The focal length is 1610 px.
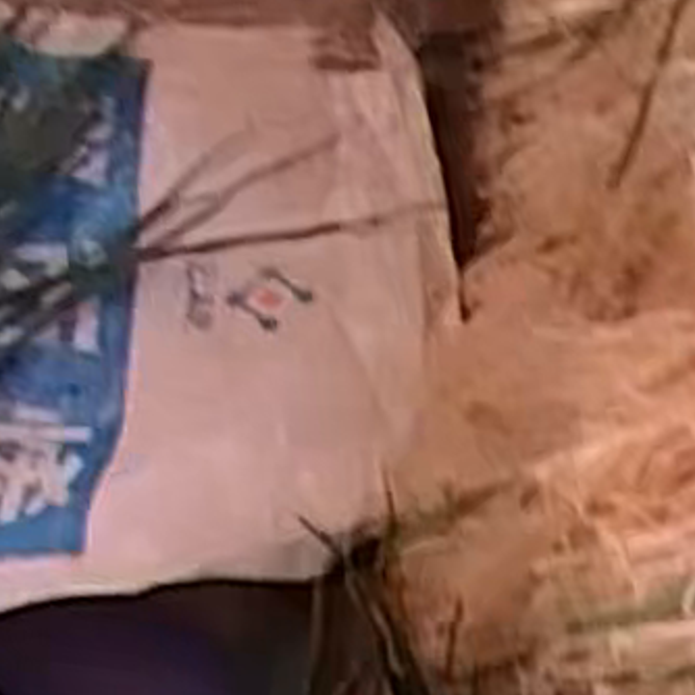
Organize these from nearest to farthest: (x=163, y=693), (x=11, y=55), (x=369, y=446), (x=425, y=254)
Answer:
(x=163, y=693) < (x=369, y=446) < (x=425, y=254) < (x=11, y=55)

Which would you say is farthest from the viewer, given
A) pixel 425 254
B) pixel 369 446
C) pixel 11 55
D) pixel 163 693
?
pixel 11 55

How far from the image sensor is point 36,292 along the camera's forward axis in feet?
3.558

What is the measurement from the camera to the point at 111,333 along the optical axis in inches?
42.22

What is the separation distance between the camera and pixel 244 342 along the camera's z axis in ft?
3.466

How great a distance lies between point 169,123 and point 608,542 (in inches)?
30.68

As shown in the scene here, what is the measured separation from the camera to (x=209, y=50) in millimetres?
1248

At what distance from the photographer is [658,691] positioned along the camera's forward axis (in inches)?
18.38

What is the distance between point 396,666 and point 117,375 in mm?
363

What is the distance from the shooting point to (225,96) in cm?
121.7

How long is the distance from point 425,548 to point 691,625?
0.294 m

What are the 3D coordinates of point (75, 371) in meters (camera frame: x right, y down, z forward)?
(-0.175, 0.015, 1.053)

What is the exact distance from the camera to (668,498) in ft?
1.618

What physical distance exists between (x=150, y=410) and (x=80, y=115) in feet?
0.851

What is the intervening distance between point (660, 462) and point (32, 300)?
662 mm

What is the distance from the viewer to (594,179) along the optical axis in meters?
0.649

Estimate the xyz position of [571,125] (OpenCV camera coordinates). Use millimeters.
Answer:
(91, -90, 650)

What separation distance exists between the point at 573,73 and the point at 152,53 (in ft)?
2.047

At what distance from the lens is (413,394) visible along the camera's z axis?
39.37 inches

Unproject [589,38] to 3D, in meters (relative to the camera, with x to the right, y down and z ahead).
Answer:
(0.104, -0.133, 0.683)

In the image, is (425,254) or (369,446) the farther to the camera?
(425,254)

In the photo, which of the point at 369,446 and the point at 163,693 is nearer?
the point at 163,693
